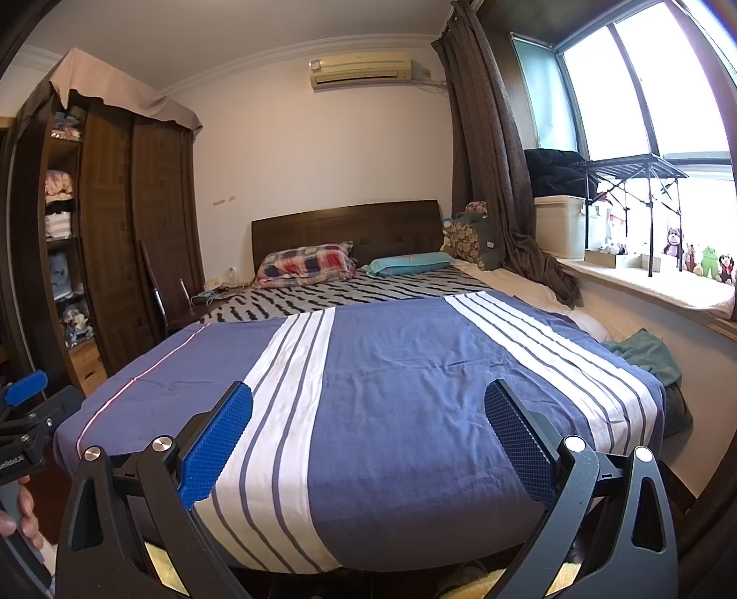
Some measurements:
Q1. Depth order question: does the spot at (533, 265) come after the spot at (578, 324) going away from the camera? Yes or no?
A1. Yes

Q2. Has the spot at (405, 125) got more than 100 cm of space between it and the camera? Yes or no?
A2. Yes

Q3. Depth reading at the spot at (324, 442)? No need to be exact.
A3. 40 cm

Q4. How far away from the viewer does the spot at (284, 457) sit? No need to be exact.
A4. 37 cm

Q5. Tell me the distance from the viewpoint to the spot at (521, 368). No need to be exact.
A5. 54 cm

Q6. How far from the camera would you say the spot at (345, 126) is? No need to be exact.
A6. 200 cm

Q7. Could you work out the distance between the spot at (521, 368) and the spot at (578, 324)? No need to be exact.
A7. 40 cm

Q8. Distance, the spot at (284, 457) to the spot at (405, 125)? No need to be exact.
A8. 235 cm

